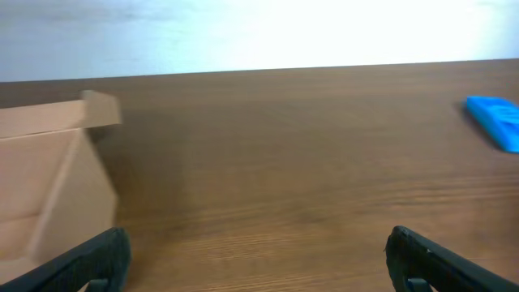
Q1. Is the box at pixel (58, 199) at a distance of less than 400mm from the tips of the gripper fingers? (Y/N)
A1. Y

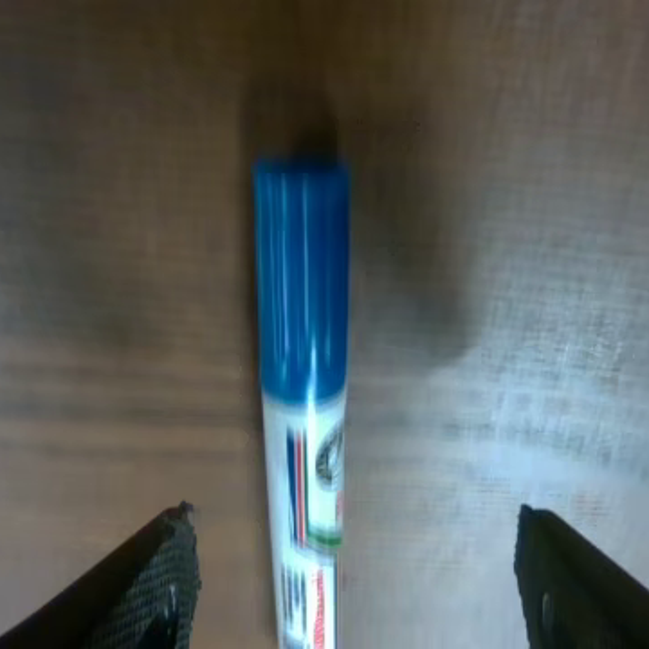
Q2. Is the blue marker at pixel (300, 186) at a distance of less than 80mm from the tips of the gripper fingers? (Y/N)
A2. Y

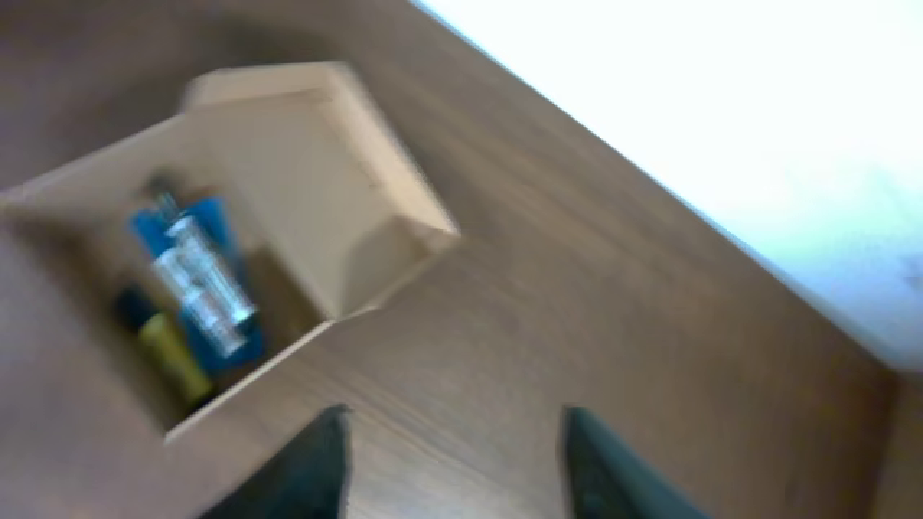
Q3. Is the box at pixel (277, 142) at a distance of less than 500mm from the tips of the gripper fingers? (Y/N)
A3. Y

